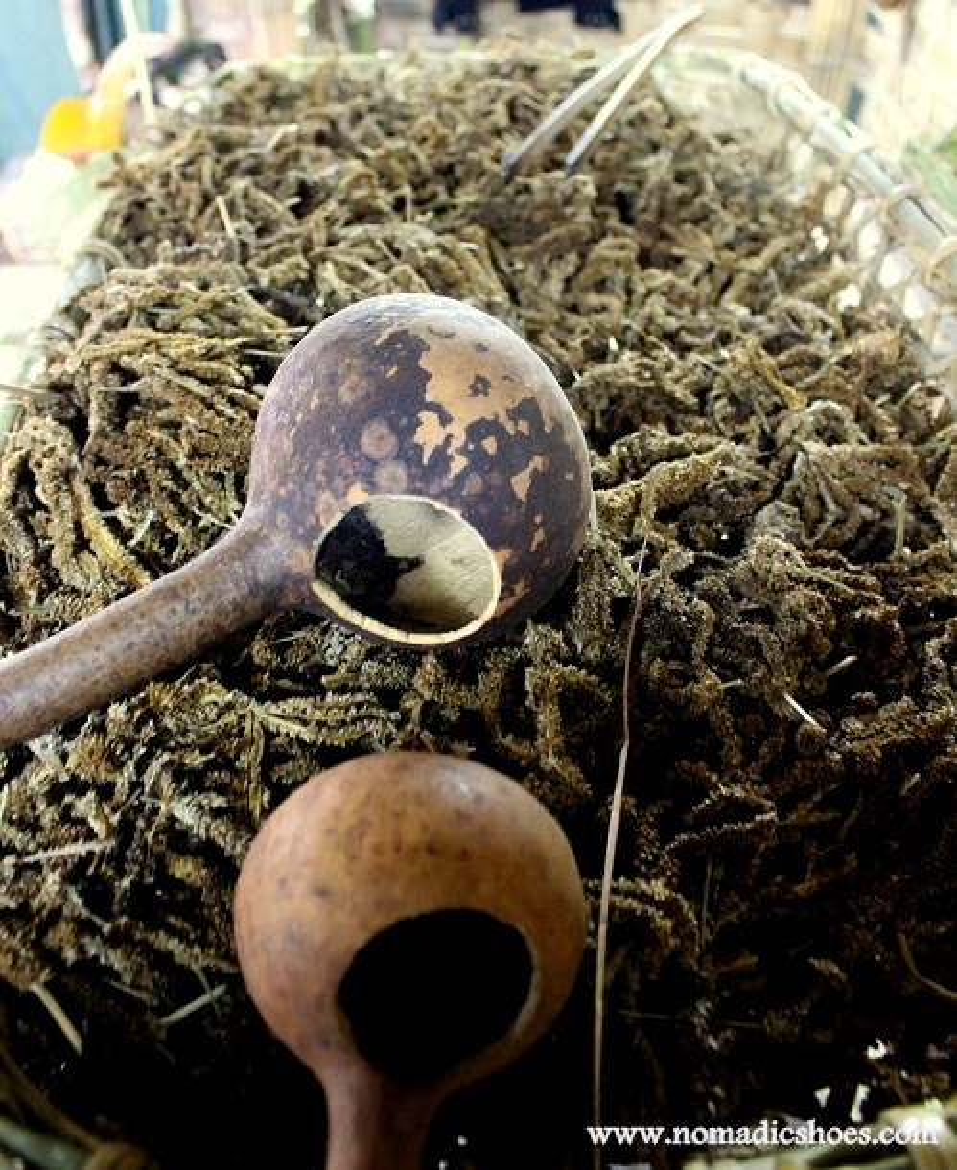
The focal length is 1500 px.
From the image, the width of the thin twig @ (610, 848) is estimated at 0.3 centimetres.
